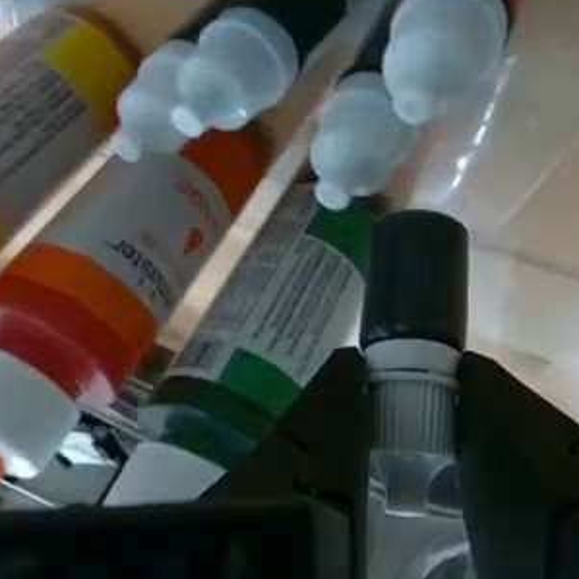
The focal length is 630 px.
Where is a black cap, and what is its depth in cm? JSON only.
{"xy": [421, 243], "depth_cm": 10.6}
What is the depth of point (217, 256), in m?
0.224
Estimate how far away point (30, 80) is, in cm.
14.2
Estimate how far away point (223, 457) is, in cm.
12.3
